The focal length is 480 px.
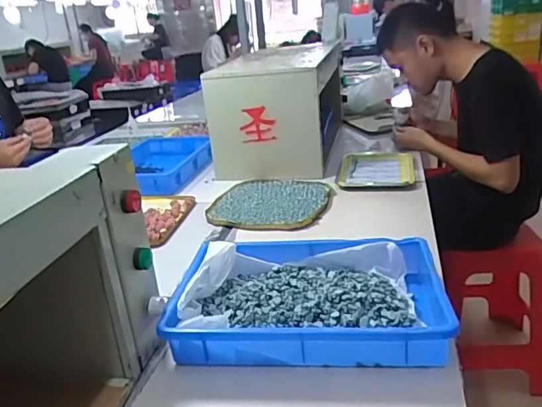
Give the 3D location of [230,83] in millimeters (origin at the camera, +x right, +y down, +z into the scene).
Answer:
(-103, -309, 1240)

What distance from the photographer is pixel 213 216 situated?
1077 millimetres

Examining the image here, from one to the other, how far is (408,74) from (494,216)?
48.7 centimetres

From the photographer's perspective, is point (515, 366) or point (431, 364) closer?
point (431, 364)

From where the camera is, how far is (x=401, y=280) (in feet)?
2.462

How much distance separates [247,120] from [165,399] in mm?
814

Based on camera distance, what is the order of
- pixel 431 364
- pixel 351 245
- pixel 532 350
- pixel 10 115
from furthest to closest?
pixel 10 115 → pixel 532 350 → pixel 351 245 → pixel 431 364

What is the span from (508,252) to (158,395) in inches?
47.00

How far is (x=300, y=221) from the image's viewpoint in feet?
3.286

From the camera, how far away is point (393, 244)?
2.489 ft

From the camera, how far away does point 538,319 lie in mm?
1579

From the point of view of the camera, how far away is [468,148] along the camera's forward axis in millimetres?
1269

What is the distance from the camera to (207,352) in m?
0.610

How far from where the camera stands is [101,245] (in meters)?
0.539

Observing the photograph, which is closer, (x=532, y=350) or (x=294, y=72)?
(x=294, y=72)

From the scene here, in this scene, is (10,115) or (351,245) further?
(10,115)

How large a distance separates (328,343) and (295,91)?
30.00 inches

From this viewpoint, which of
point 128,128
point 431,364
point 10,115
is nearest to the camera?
point 431,364

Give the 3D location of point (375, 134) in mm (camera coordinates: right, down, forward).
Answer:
(360, -237, 1667)

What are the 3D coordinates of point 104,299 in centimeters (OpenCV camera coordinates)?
(-19.7, 11.4, 57.0)

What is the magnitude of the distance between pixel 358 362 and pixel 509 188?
855 mm

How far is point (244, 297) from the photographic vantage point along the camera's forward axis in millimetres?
711

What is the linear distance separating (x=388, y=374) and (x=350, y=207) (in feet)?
2.095
